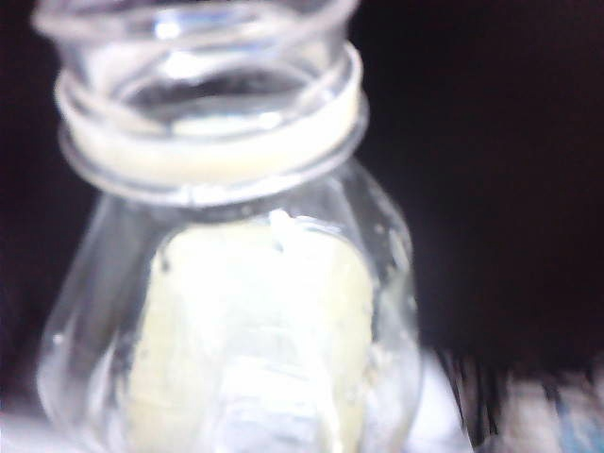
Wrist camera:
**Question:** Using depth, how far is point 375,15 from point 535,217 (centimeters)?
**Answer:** 13.2 cm

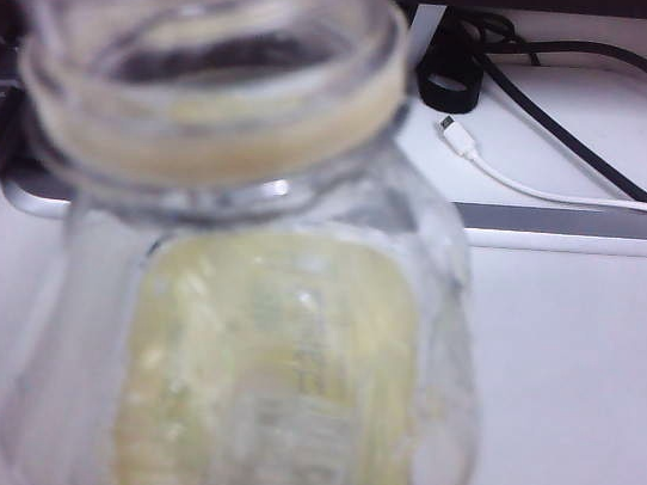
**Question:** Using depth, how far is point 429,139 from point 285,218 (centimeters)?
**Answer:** 9.9 cm

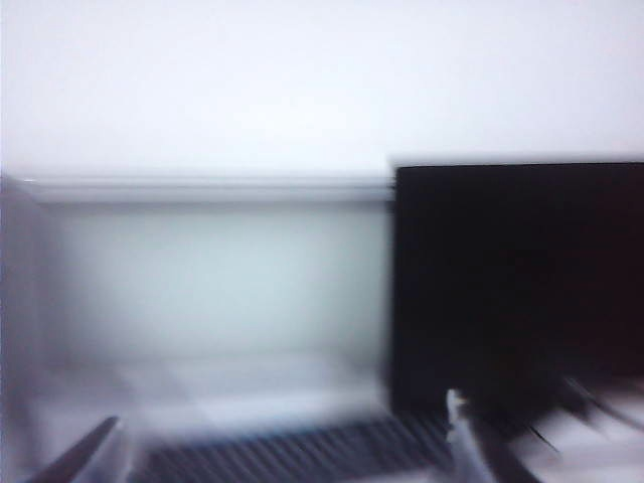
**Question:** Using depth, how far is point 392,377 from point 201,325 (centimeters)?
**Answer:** 27.1 cm

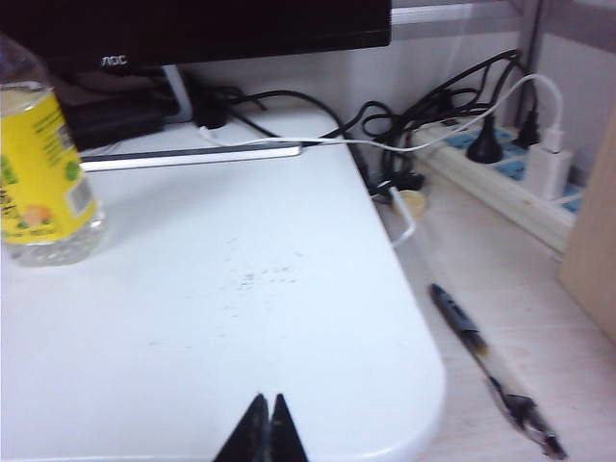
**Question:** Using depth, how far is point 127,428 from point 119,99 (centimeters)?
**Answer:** 41.2 cm

